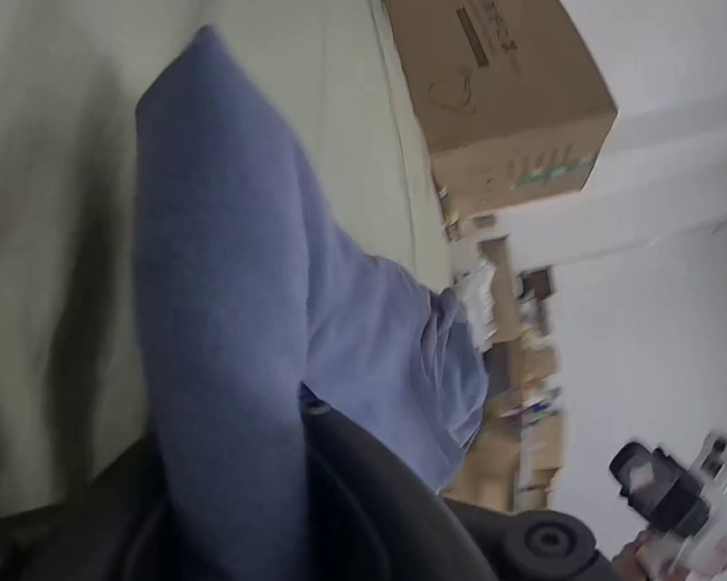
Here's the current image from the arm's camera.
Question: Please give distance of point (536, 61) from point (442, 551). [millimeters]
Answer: Approximately 1054 millimeters.

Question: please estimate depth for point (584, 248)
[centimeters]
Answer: Approximately 290.3 centimeters.

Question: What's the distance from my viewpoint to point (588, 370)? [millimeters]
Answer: Approximately 2932 millimeters.

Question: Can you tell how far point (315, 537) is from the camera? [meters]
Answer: Approximately 0.075 meters.

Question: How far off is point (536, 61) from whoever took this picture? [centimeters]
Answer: Approximately 83.0 centimeters.

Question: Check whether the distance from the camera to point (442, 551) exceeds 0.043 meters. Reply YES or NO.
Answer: YES.

